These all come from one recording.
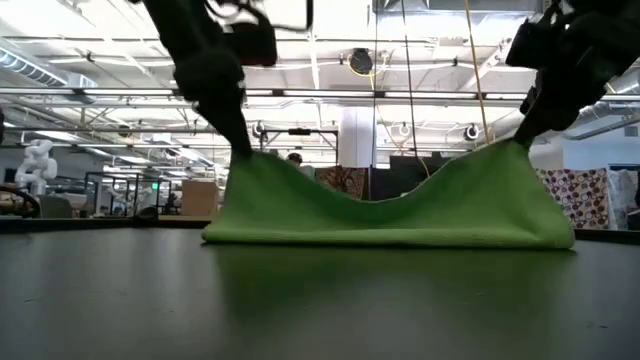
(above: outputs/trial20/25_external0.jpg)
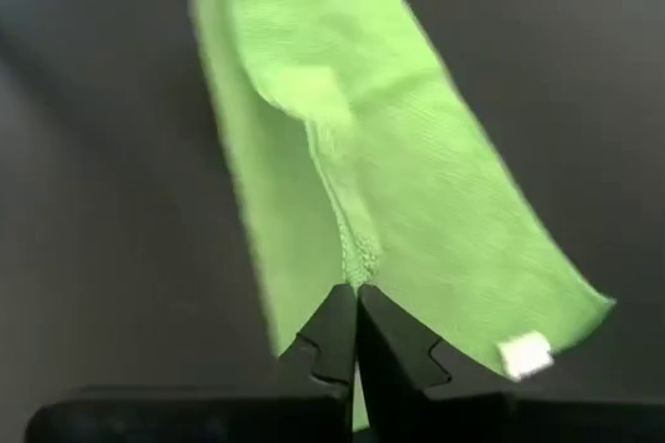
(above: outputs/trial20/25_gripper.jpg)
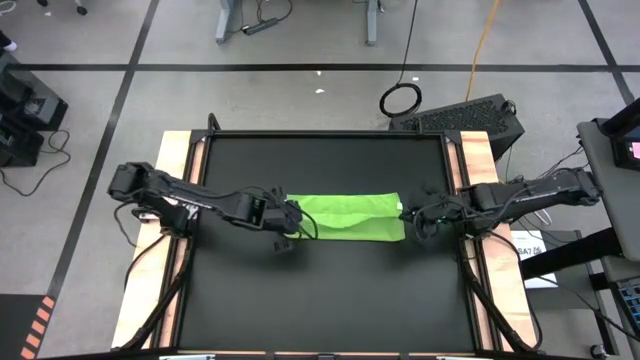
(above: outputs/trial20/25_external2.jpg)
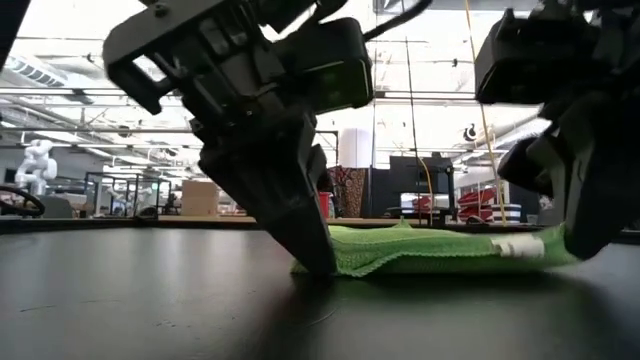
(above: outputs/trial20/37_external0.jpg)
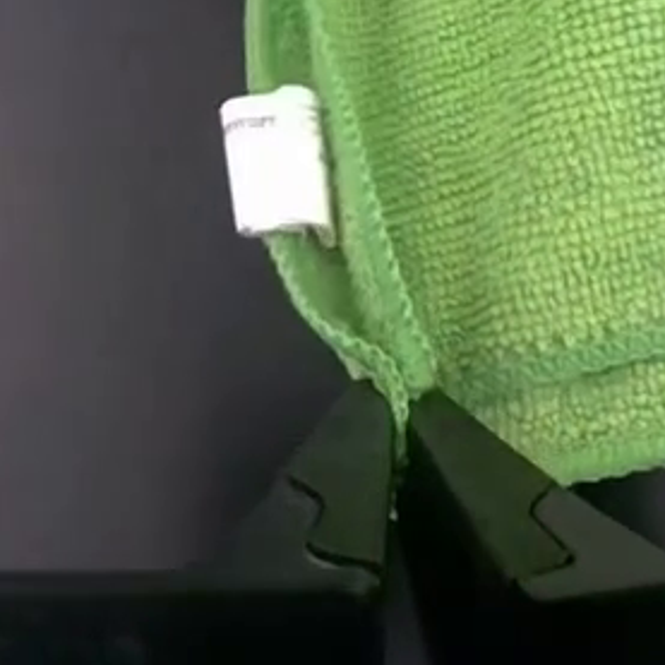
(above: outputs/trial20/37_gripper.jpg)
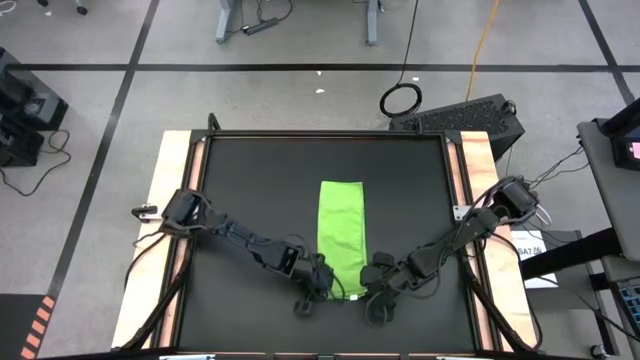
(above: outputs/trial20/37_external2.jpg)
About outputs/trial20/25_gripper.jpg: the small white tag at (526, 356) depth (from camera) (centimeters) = 21.1
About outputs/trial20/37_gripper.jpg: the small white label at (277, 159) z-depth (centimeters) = 12.0
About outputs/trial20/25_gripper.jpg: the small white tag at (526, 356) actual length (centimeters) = 2.8
